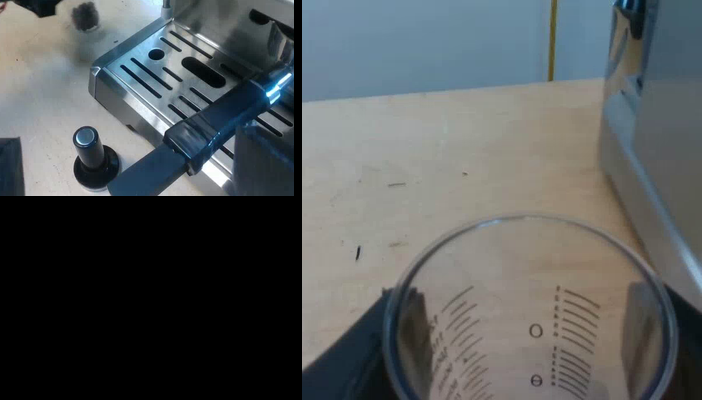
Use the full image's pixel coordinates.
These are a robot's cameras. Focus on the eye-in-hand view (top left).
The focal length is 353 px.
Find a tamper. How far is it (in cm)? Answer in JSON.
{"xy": [89, 153], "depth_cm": 34.0}
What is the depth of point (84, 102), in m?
0.451
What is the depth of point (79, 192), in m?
0.374
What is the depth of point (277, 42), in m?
0.247
